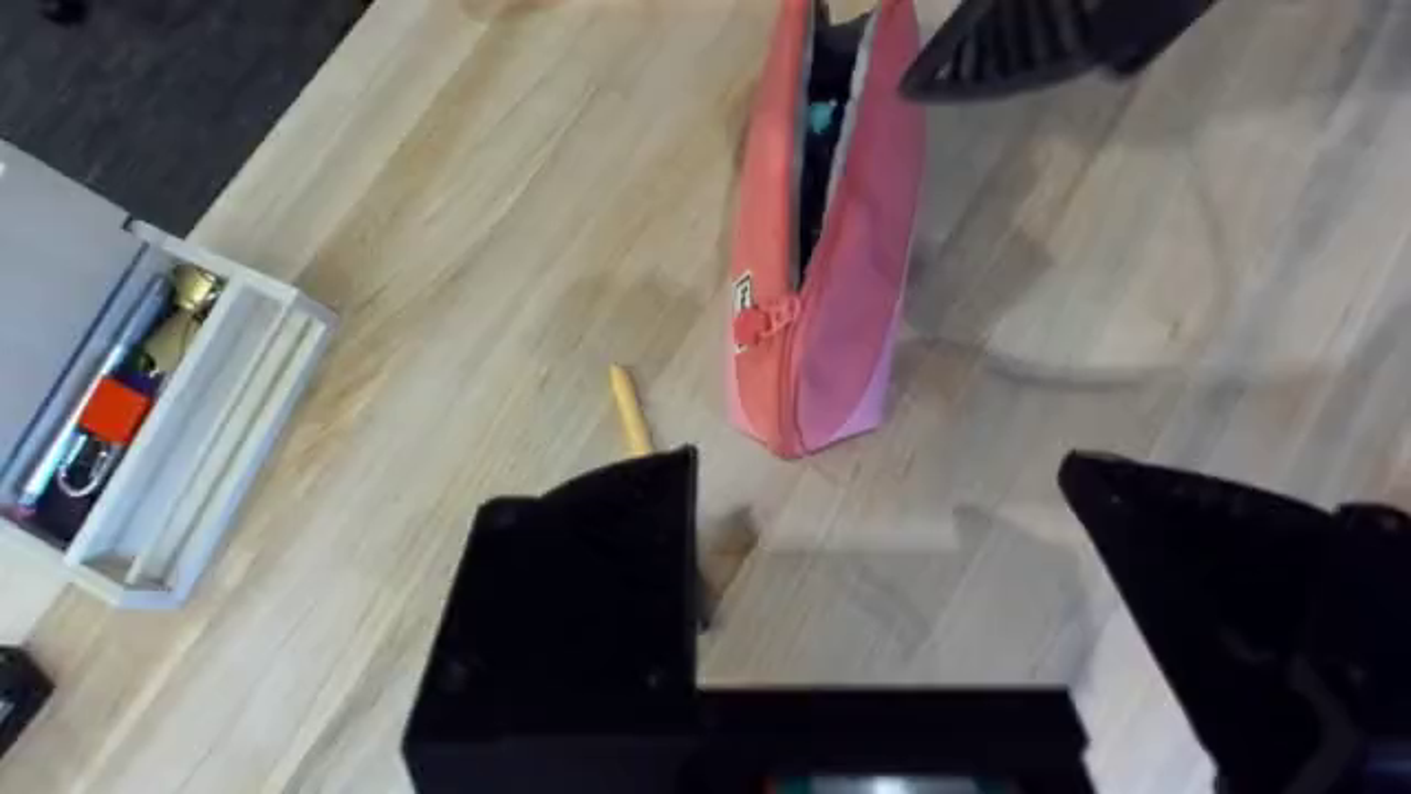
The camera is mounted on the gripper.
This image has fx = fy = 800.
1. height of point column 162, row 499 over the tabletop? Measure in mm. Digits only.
18
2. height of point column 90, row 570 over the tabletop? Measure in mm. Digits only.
43
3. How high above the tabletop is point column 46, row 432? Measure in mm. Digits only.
39
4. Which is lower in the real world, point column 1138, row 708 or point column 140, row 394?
point column 1138, row 708
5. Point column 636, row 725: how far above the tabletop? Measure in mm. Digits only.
314
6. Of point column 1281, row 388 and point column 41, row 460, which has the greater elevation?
point column 41, row 460
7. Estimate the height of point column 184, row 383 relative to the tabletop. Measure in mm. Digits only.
42
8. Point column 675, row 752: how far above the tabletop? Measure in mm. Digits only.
315
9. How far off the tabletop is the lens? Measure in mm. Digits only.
406
